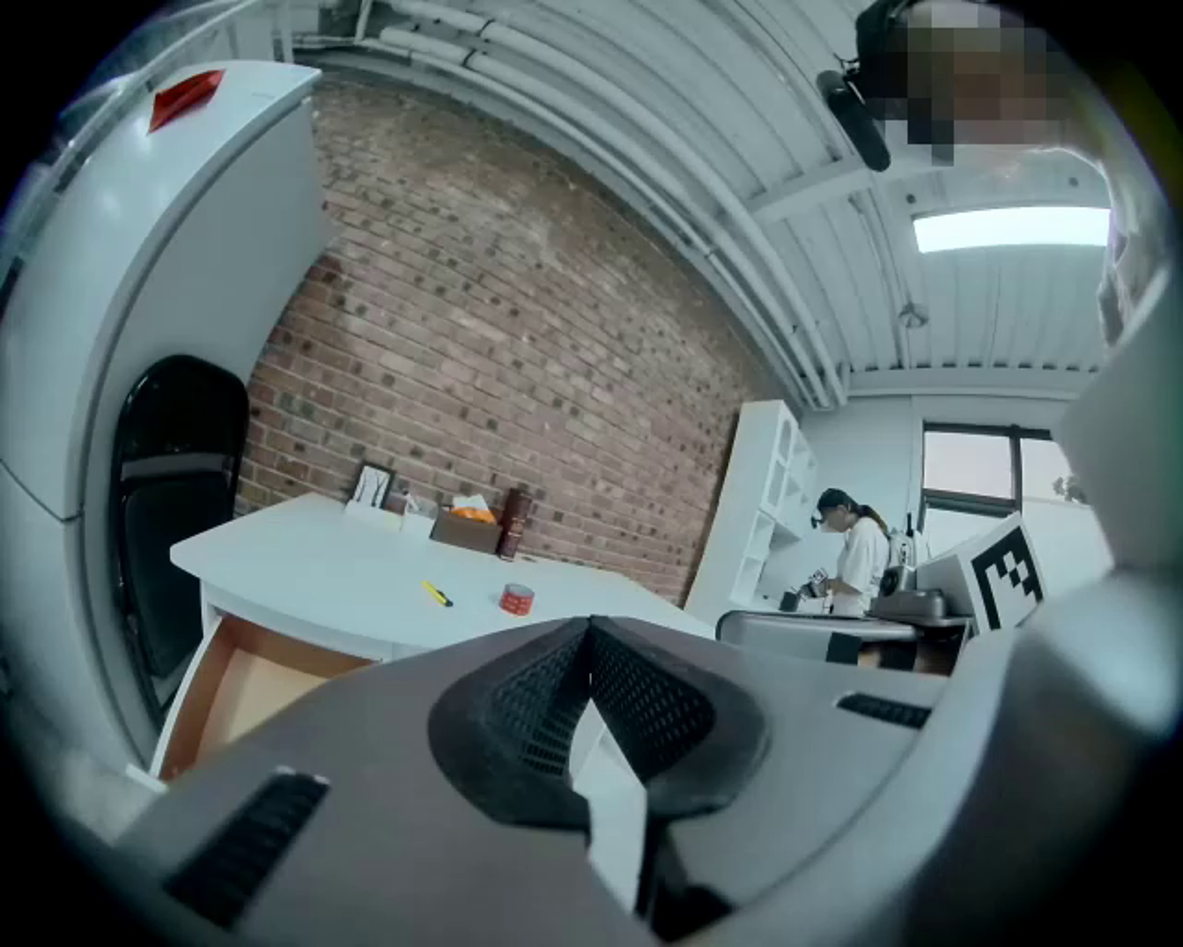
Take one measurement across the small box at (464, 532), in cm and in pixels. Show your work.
Physical size ≈ 19.8 cm
Opposite edges: (435, 525), (498, 540)
Size in pixels = √((498 - 435)² + (540 - 525)²) = 65 px
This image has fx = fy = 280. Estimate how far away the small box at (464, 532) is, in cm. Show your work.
Distance from the camera = focal length · physical size / size in pixels = 280 · 19.8 / 65 = 85.3 cm
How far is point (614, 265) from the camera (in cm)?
115.0
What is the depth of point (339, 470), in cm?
69.1
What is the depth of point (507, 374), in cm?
95.3
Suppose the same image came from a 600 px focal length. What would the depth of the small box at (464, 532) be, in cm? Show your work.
Distance from the camera = focal length · physical size / size in pixels = 600 · 19.8 / 65 = 182.8 cm
